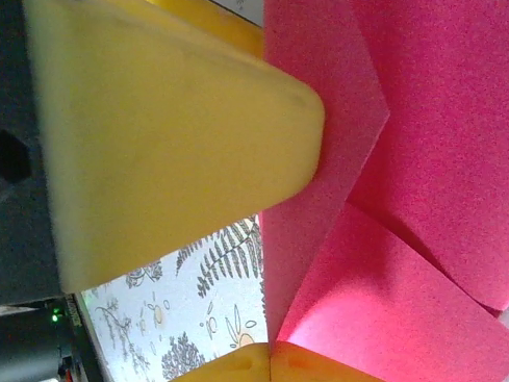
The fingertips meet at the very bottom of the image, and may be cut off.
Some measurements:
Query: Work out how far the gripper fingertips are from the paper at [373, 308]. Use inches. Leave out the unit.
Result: 1.1
